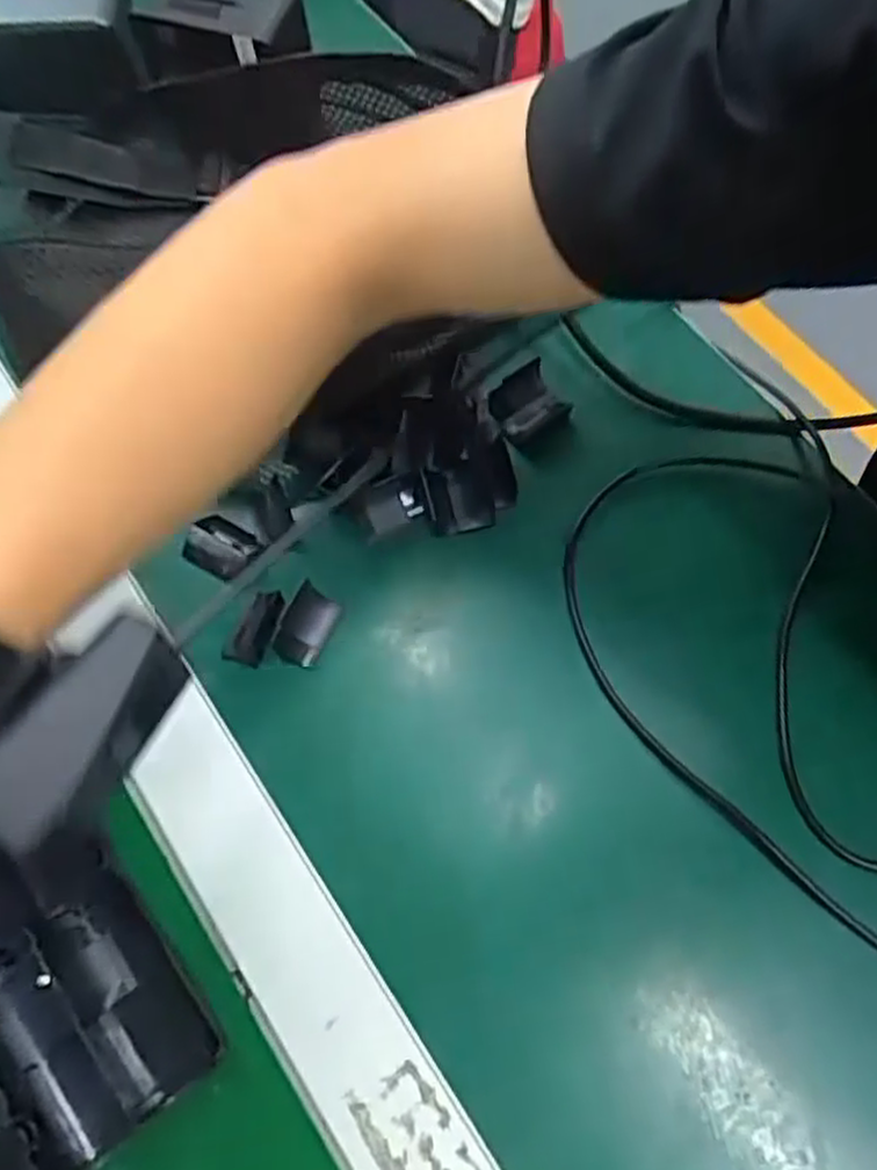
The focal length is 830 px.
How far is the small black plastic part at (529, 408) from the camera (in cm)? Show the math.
Edges: (510, 443), (569, 403)
Physical span ≈ 3.5 cm
Apparent span = sqrt((569 - 510)^2 + (443 - 403)^2) = 71 px
Depth = focal length * physical span / apparent span = 830 * 3.5 / 71 = 40.9 cm
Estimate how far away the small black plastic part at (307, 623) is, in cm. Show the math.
Edges: (324, 594), (286, 662)
Physical span ≈ 3.4 cm
Apparent span = sqrt((324 - 286)^2 + (662 - 594)^2) = 78 px
Depth = focal length * physical span / apparent span = 830 * 3.4 / 78 = 36.2 cm
